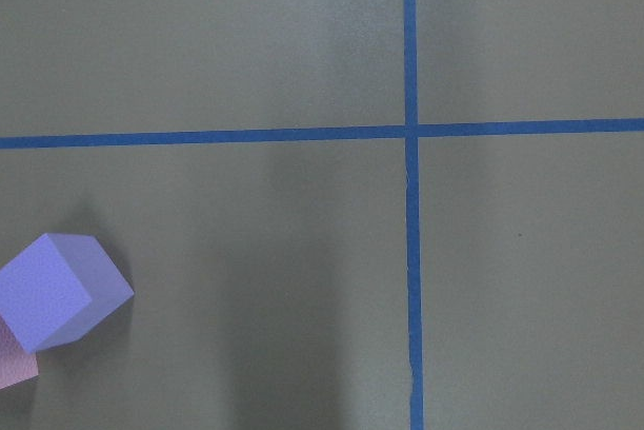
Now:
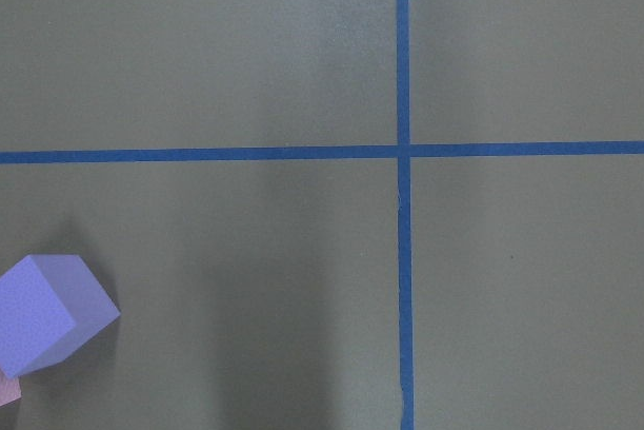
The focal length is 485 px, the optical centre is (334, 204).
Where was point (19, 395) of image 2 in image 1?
[36, 372]
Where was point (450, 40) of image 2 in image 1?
[458, 21]
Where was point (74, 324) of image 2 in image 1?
[89, 300]
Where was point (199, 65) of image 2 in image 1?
[209, 49]
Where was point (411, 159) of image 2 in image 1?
[419, 139]
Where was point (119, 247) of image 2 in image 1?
[132, 228]
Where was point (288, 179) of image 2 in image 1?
[297, 160]
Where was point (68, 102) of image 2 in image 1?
[82, 87]
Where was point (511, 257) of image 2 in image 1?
[520, 236]
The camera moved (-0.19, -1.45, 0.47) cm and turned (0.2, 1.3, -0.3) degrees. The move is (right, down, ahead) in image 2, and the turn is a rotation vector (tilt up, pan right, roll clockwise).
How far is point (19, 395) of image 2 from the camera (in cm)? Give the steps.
Match in image 1: (36, 372)
Lens distortion: small
With the camera's turn undone = (36, 372) rotated by (-0.2, -1.3, 0.3) degrees = (19, 375)
Parallax in y = 375 - 395 = -20 px
Pixels from centre = 375 - 204 = 171 px
Depth = (focal length · move down - pixels from centre · move ahead) / parallax = (485 · (-1.45) - 171 · 0.47) / (-20) = (-703.25 - 80.37) / (-20) = -783.62 / (-20) = 39.2 cm
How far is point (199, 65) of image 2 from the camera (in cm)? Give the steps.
Match in image 1: (209, 49)
Lens distortion: small
With the camera's turn undone = (209, 49) rotated by (-0.2, -1.3, 0.3) degrees = (198, 49)
Parallax in y = 49 - 65 = -16 px
Pixels from centre = 49 - 204 = -155 px
Depth = (focal length · move down - pixels from centre · move ahead) / parallax = (485 · (-1.45) - (-155) · 0.47) / (-16) = (-703.25 - (-72.85)) / (-16) = -630.4 / (-16) = 39.4 cm
